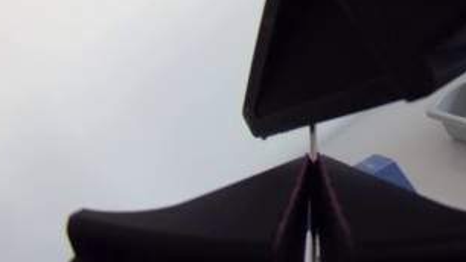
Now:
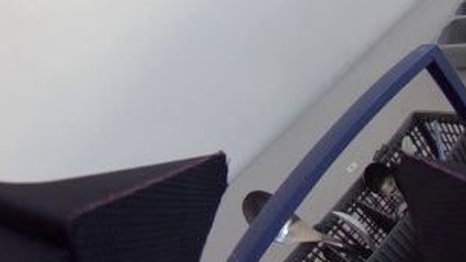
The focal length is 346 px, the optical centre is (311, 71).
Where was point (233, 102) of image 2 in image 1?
[212, 145]
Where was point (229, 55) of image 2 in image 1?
[213, 94]
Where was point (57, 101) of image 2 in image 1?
[34, 109]
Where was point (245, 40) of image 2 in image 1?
[233, 80]
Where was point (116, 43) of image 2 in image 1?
[98, 62]
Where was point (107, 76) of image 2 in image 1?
[85, 95]
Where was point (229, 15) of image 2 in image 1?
[219, 52]
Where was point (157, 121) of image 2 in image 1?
[130, 150]
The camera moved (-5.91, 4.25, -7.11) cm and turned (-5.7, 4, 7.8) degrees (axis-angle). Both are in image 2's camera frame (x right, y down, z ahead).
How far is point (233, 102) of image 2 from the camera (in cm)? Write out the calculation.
In image 1: (212, 145)
Lens distortion: too large to triangulate
Depth by eye ≈ 72.9 cm
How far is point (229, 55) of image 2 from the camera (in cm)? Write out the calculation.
In image 1: (213, 94)
Lens distortion: small
Without the rotation = (213, 94) rotated by (5.7, -4, -7.8) degrees = (189, 75)
Shift in x = 189 - 229 = -40 px
Pixels from centre = 189 - 311 = -122 px
Depth = (focal length · move right - pixels from centre · move ahead) / shift = (346 · (-5.91) - (-122) · (-7.11)) / (-40) = (-2044.86 - 867.42) / (-40) = -2912.28 / (-40) = 72.8 cm
